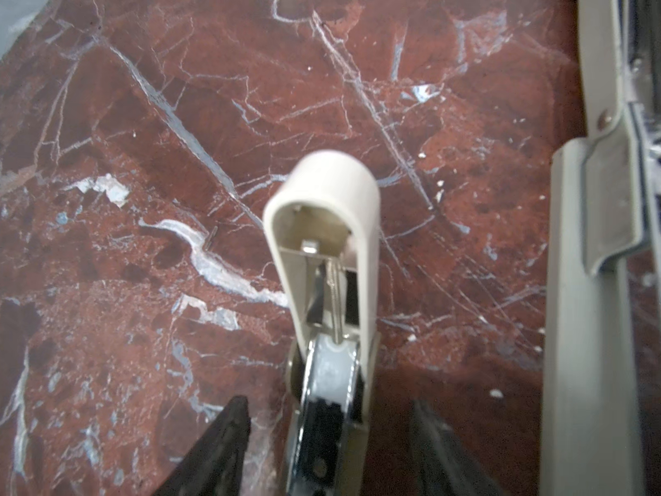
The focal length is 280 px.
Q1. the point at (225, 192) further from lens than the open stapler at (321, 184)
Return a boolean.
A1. true

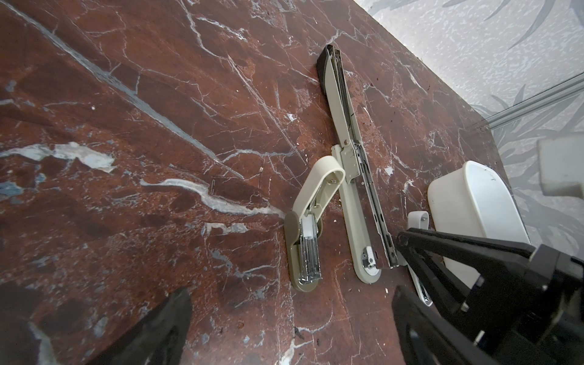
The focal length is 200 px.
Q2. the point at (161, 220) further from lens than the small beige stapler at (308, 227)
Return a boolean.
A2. false

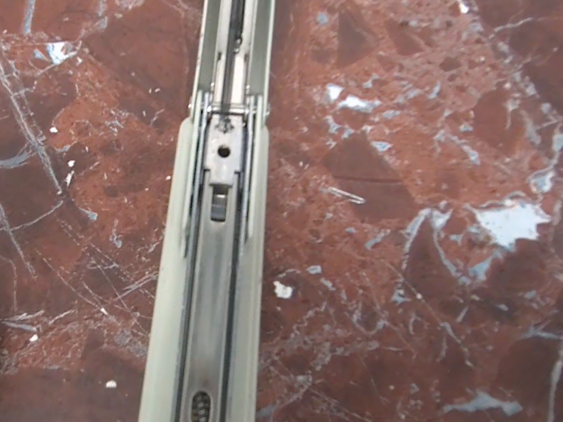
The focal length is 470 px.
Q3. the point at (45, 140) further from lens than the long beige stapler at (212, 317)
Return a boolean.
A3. true

